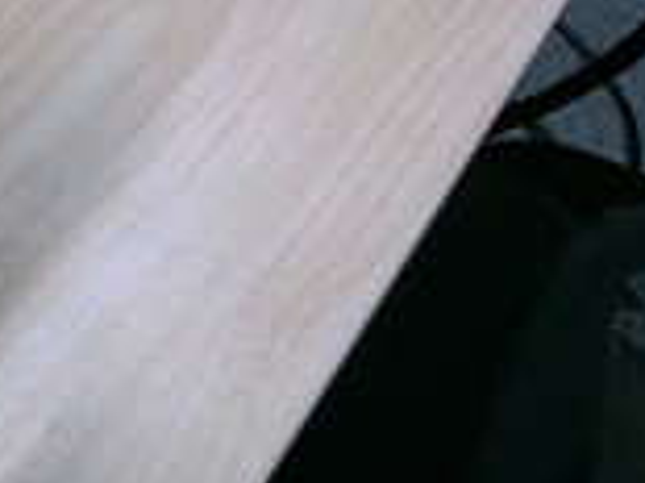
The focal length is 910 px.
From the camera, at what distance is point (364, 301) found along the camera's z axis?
0.466 feet

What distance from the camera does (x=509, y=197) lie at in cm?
32.1

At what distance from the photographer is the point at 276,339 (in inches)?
5.33

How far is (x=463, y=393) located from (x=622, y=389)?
0.613 feet

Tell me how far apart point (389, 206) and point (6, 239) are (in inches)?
2.45

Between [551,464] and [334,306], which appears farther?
[551,464]

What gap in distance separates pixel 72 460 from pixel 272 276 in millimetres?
42

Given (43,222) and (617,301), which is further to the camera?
(617,301)

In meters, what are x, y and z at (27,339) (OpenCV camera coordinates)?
(-0.043, 0.014, 0.127)

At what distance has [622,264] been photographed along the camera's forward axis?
0.293 metres

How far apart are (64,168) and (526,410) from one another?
0.567ft

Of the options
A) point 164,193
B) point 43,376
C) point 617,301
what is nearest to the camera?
point 43,376

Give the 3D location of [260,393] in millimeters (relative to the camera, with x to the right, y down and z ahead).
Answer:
(-9, 22, 130)

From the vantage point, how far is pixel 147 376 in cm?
12.8

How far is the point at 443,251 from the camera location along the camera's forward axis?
30.3 centimetres

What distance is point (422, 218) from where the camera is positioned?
0.153 metres

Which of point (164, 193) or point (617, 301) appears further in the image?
point (617, 301)

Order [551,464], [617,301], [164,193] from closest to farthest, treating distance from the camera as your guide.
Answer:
[164,193], [551,464], [617,301]

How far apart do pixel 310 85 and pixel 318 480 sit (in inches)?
6.03

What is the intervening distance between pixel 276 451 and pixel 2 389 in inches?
1.57

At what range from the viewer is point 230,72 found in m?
0.162

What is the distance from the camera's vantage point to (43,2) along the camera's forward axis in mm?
164

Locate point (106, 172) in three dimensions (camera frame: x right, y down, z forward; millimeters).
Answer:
(-36, -11, 145)
